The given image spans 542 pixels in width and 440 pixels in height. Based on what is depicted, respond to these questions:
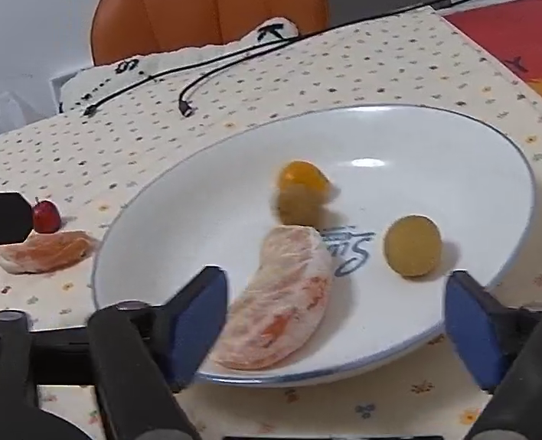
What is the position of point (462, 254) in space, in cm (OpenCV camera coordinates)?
(8.3, 1.6, 24.1)

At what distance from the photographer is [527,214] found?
207 mm

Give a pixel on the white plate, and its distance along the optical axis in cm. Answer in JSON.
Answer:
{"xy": [501, 174], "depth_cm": 24.7}

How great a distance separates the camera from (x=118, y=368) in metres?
0.08

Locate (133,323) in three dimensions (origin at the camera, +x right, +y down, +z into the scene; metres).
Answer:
(-0.024, 0.018, 0.095)

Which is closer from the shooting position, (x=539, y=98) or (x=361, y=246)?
(x=361, y=246)

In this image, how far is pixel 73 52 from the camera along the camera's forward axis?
1.78 m

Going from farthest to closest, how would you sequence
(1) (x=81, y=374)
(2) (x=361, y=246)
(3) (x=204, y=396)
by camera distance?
(2) (x=361, y=246) → (3) (x=204, y=396) → (1) (x=81, y=374)

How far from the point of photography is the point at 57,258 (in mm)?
345

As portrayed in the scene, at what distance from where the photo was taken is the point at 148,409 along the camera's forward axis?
0.07 metres

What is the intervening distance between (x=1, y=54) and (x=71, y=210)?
1641mm

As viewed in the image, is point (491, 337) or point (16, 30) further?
point (16, 30)

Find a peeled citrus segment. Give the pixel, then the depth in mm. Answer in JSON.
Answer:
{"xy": [279, 296], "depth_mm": 232}

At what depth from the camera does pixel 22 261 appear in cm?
34.5

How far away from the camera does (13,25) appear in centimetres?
171.1

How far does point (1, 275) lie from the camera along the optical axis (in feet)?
1.19

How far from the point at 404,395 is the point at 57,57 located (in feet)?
6.11

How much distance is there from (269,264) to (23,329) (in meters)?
0.17

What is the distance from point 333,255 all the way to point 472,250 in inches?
2.82

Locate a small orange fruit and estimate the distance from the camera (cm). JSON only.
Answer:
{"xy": [302, 175], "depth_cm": 30.4}
